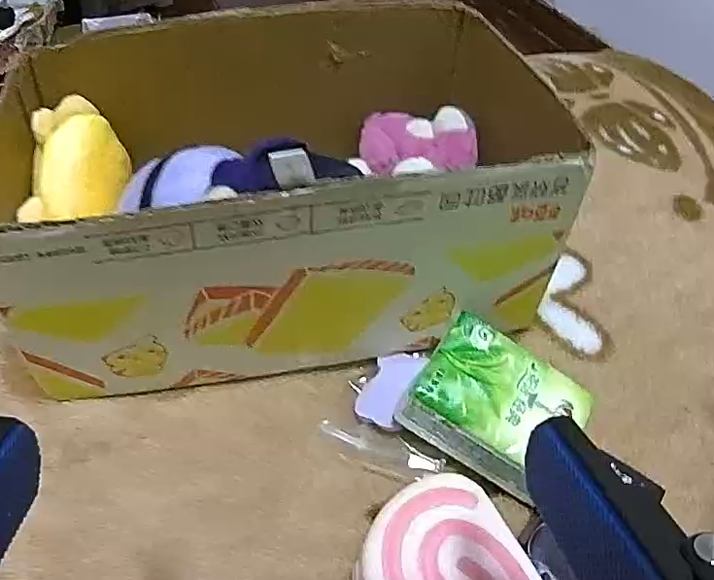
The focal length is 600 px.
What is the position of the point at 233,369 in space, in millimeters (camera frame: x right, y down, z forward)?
(-54, 35, 259)

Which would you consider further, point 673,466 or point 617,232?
point 617,232

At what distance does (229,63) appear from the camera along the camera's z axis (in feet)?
0.958

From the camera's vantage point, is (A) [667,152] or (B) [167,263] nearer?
(B) [167,263]

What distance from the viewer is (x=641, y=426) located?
26.8 centimetres

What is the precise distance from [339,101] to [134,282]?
0.177 m

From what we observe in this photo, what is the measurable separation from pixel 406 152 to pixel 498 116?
0.052m

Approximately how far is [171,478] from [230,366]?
0.056m

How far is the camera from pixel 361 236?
21.3 cm

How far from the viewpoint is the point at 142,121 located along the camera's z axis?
0.300 meters

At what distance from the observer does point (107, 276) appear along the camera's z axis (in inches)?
7.69

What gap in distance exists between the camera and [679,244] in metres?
0.344

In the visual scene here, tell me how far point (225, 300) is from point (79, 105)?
141mm

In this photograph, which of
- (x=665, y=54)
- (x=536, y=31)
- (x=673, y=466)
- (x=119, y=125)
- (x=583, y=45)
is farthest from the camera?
(x=536, y=31)

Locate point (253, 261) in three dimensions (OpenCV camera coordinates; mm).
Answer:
(-36, -10, 209)

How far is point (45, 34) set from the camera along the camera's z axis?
3.354 ft

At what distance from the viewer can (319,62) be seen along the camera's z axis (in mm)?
306

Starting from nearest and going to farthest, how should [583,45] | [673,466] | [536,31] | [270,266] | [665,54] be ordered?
[270,266] → [673,466] → [665,54] → [583,45] → [536,31]

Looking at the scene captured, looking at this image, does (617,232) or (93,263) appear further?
(617,232)

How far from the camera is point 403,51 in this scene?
31.3 centimetres

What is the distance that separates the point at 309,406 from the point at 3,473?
18.4 cm

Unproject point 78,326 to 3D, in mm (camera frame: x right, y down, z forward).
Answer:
(-106, 15, 212)

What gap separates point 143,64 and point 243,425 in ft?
0.609
